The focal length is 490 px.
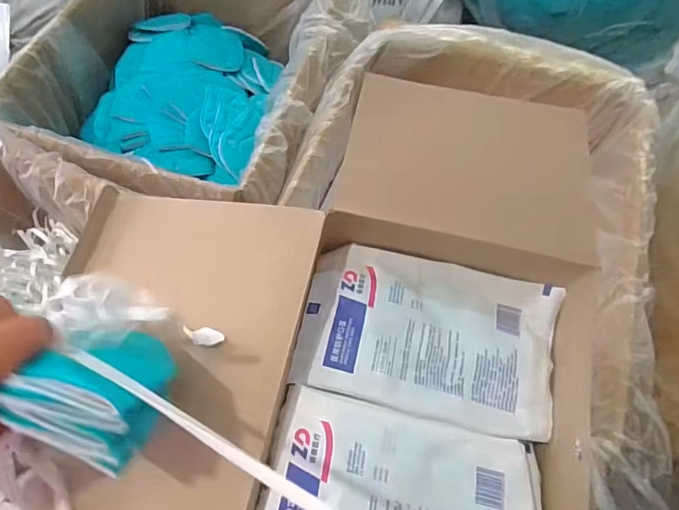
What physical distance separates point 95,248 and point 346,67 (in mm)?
560

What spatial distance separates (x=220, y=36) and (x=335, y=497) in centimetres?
94.0

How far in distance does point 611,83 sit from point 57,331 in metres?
0.87

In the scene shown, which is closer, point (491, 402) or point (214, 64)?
point (491, 402)

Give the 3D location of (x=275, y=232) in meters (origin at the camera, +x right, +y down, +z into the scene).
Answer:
(-0.052, -0.016, 0.375)

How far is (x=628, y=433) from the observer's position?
52.8 cm

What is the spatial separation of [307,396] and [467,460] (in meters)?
0.12

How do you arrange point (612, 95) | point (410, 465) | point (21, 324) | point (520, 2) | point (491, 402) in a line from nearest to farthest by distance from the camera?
point (21, 324) < point (410, 465) < point (491, 402) < point (612, 95) < point (520, 2)

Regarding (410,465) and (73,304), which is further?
(410,465)

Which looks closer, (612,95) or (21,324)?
(21,324)

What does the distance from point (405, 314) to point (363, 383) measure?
68 millimetres

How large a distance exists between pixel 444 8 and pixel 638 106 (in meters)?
0.78

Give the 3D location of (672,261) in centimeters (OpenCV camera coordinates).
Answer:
(40.4, 1.5, 70.7)

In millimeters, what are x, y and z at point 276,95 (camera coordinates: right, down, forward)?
(-101, -232, 747)

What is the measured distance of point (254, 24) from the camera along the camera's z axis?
3.560 feet

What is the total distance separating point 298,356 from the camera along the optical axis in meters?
0.37

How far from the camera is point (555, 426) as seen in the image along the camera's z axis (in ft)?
1.24

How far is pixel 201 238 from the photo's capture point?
0.38 meters

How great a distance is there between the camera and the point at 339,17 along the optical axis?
893 millimetres

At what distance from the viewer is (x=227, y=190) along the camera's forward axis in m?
0.62

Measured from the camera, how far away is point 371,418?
13.58 inches

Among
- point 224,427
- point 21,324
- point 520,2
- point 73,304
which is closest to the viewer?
point 21,324

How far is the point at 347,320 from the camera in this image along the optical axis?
15.23 inches
